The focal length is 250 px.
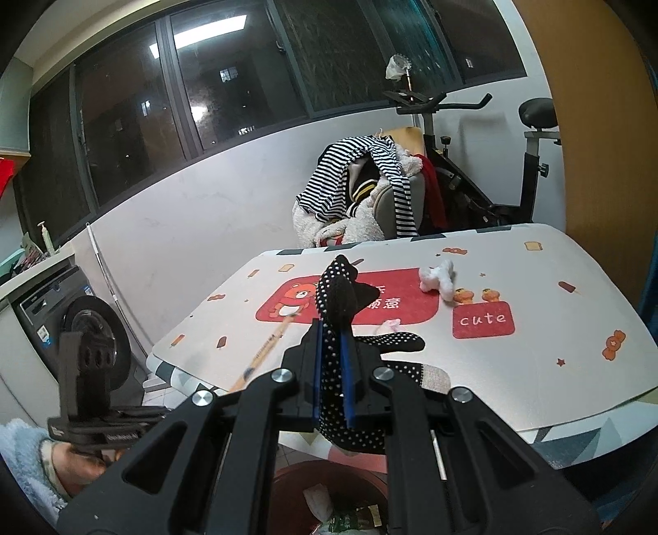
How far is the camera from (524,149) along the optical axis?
0.859 metres

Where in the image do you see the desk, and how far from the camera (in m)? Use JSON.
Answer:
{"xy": [535, 362], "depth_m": 0.212}

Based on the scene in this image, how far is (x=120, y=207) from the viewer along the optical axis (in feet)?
3.225

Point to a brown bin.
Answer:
(341, 494)

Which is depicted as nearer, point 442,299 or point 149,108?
point 442,299

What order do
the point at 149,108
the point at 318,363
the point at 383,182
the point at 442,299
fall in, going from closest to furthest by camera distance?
1. the point at 318,363
2. the point at 442,299
3. the point at 383,182
4. the point at 149,108

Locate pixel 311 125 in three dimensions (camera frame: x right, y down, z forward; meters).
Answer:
(-0.101, -0.780, 1.273)

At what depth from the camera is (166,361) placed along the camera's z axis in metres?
0.458

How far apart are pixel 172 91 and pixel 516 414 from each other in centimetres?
184.3

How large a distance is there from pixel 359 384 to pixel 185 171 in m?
1.370

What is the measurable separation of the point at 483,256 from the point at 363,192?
0.570 metres

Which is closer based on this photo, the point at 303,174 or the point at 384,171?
the point at 384,171

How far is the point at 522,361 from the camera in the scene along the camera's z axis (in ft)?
0.736

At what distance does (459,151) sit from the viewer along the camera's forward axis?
1.274 metres

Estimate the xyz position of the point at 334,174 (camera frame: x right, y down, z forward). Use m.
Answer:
(0.022, -0.391, 1.058)

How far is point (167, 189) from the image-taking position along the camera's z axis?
1.078m

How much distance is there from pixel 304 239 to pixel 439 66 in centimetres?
155.3

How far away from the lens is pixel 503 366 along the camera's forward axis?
232 millimetres

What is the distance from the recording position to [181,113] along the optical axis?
1.099 metres
